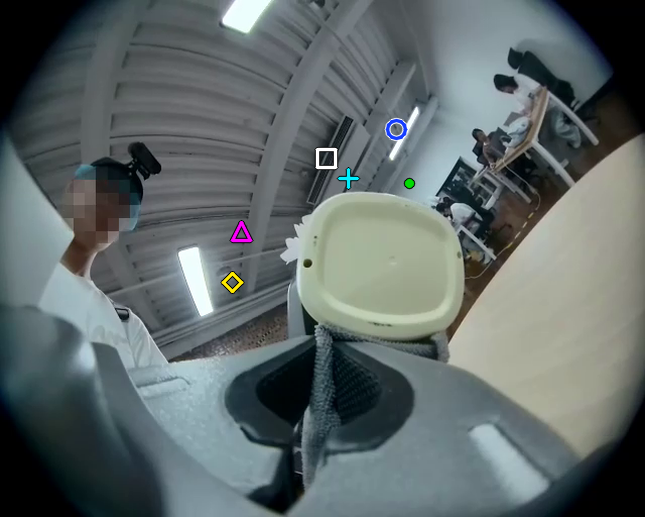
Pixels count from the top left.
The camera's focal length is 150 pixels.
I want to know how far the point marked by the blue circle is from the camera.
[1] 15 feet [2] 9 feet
2
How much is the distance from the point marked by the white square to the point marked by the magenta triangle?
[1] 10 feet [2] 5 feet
2
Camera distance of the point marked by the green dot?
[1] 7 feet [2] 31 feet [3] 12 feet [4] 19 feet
3
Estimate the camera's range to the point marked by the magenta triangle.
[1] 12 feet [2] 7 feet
2
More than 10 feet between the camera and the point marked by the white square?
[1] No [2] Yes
1
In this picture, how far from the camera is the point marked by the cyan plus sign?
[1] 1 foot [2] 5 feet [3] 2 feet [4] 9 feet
4
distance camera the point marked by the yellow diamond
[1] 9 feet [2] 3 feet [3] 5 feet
1
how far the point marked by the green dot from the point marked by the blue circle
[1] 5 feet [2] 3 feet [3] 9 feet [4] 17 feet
1
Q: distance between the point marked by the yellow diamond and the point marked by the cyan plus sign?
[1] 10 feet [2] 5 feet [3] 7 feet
1
